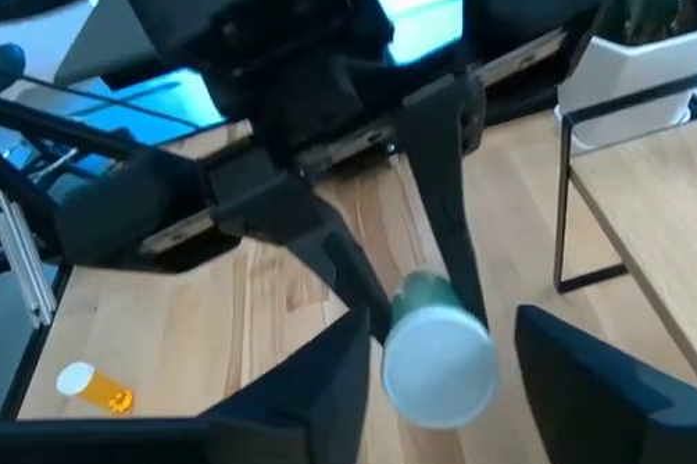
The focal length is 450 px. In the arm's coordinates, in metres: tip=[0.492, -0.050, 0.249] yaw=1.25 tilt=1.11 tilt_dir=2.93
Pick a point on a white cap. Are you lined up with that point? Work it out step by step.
White cap: pixel (438, 364)
Where the gripper would land if it went straight down: (451, 322)
Gap right in the picture ≈ -0.003 m
Gap up in the picture ≈ -0.009 m
Picture right, in the arm's axes = (cos(yaw), sin(yaw)) = (cos(1.25), sin(1.25)) = (0.315, 0.949)
Picture up, in the arm's axes = (-sin(yaw), cos(yaw)) = (-0.949, 0.315)
Move = gap right · picture right + gap up · picture up = -0.003 · (0.315, 0.949) + (-0.009) · (-0.949, 0.315) = (0.008, -0.006) m
Goal = tip + move = (0.492, -0.050) + (0.008, -0.006) = (0.500, -0.056) m
Length of the move = √(0.008² + (-0.006)²) = 0.010 m
Lined up (within 0.02 m)? 0.010 < 0.02, so yes
